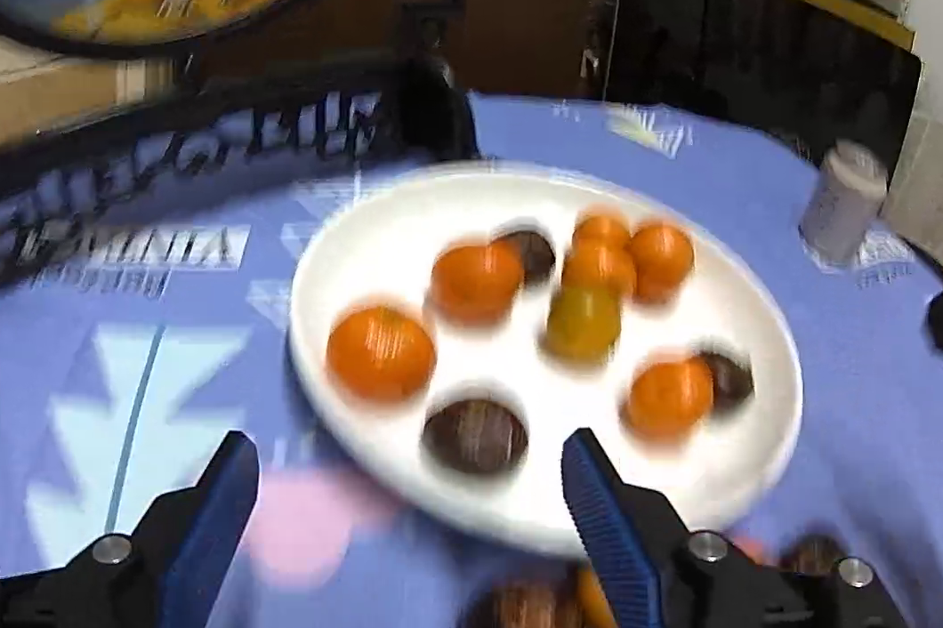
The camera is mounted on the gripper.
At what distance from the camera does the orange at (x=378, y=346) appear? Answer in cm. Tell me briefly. Roughly 21.2 centimetres.
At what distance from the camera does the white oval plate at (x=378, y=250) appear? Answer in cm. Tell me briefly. Roughly 29.6 centimetres.
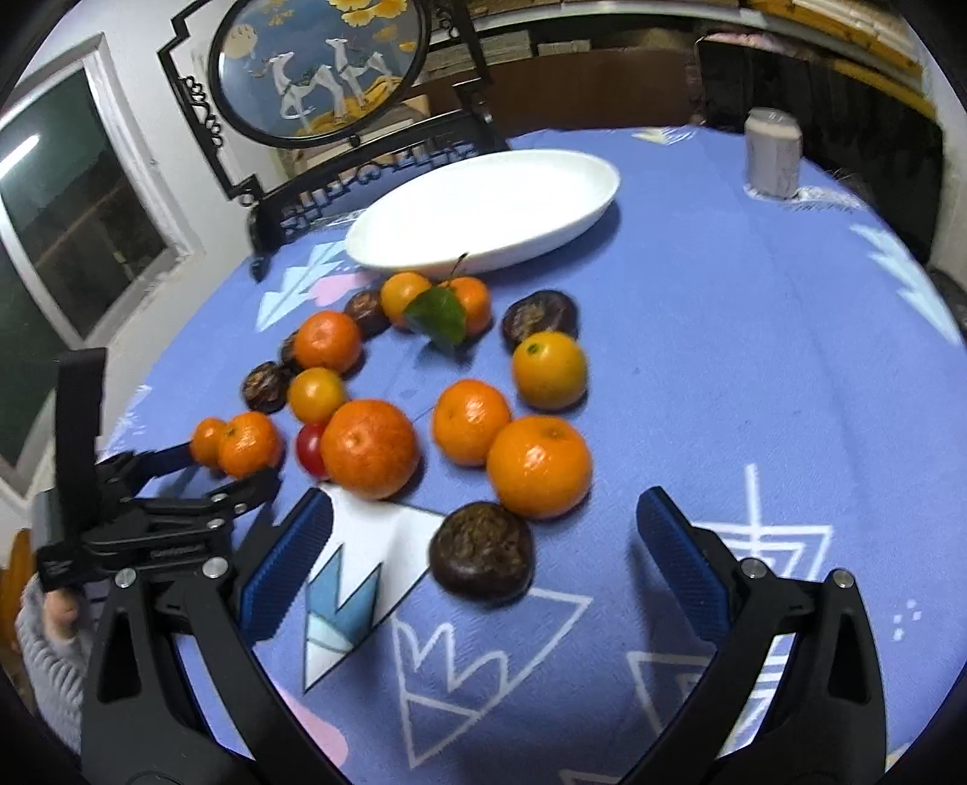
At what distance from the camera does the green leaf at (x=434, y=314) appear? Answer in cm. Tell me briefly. Roughly 19.5 centimetres.
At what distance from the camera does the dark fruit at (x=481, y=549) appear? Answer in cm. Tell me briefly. Roughly 12.3 centimetres.
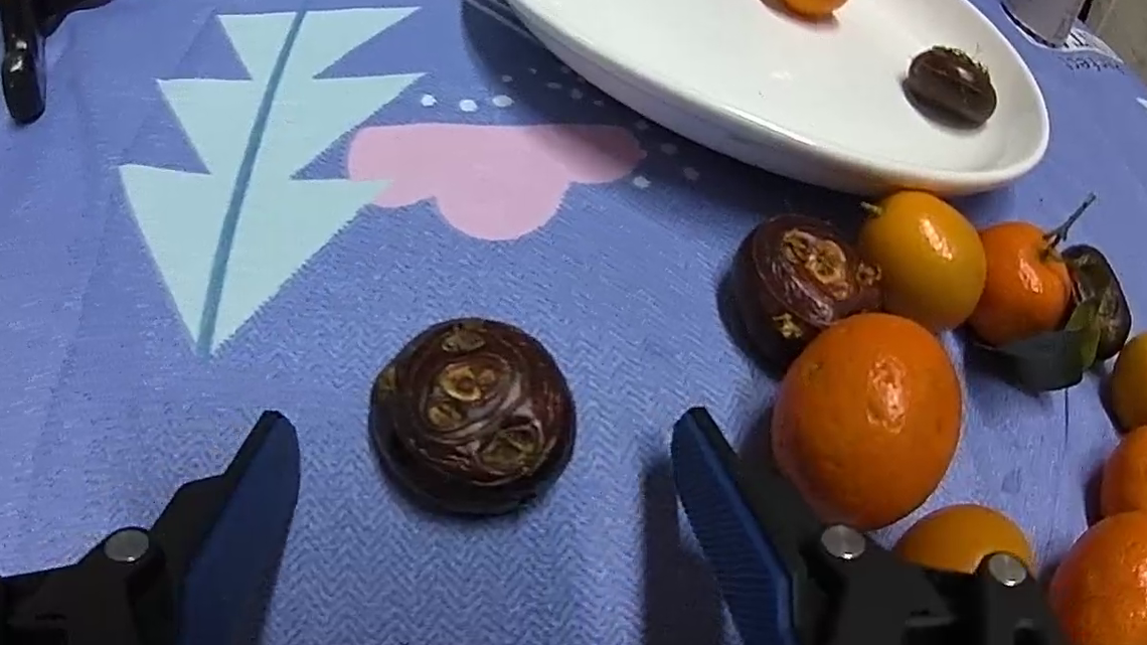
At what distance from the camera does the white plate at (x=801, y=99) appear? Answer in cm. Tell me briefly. Roughly 20.4 centimetres.
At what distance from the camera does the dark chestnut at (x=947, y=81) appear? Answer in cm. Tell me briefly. Roughly 19.0 centimetres.
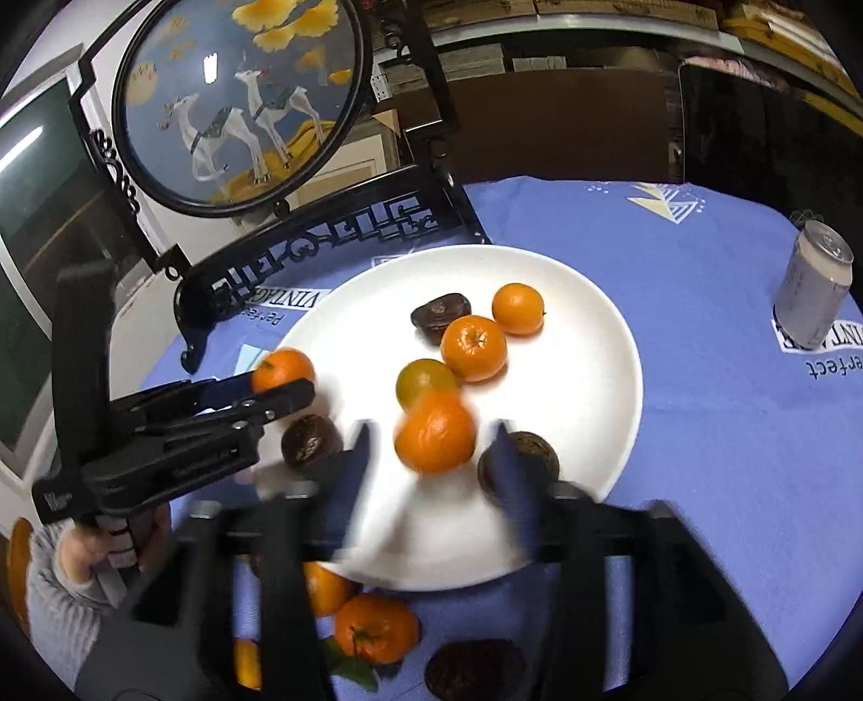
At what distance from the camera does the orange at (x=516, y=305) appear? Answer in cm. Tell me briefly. Roughly 20.9 centimetres.
